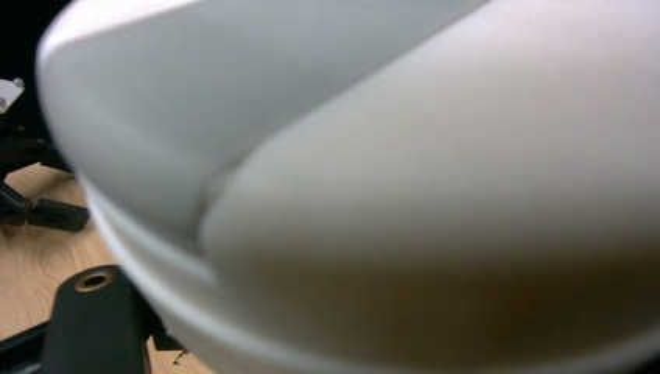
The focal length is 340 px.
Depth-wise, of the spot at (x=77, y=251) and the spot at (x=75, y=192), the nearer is the spot at (x=77, y=251).
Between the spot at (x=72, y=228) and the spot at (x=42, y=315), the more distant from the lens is the spot at (x=72, y=228).
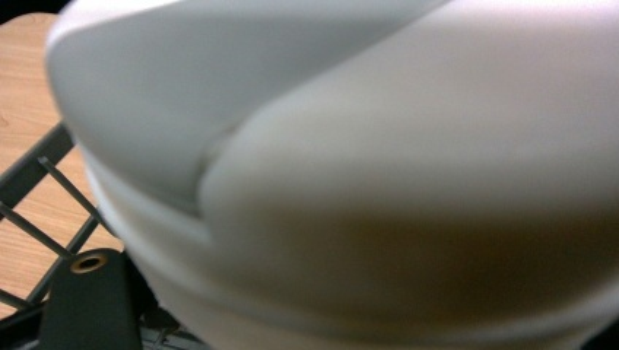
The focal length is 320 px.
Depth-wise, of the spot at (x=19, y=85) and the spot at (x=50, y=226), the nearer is the spot at (x=50, y=226).
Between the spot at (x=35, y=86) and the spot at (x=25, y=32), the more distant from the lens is the spot at (x=25, y=32).
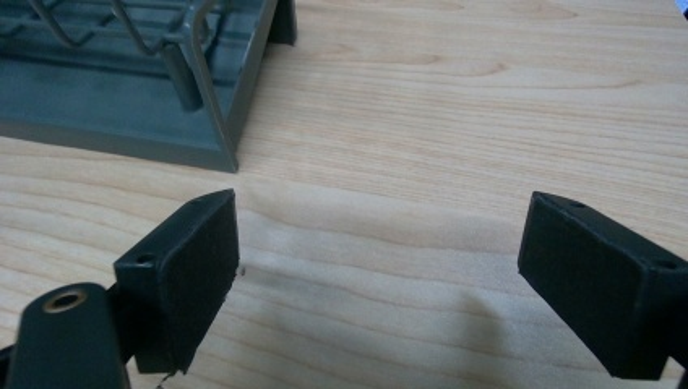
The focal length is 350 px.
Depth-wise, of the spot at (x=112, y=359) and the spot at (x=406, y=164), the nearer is the spot at (x=112, y=359).
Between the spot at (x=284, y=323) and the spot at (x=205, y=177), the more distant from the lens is the spot at (x=205, y=177).
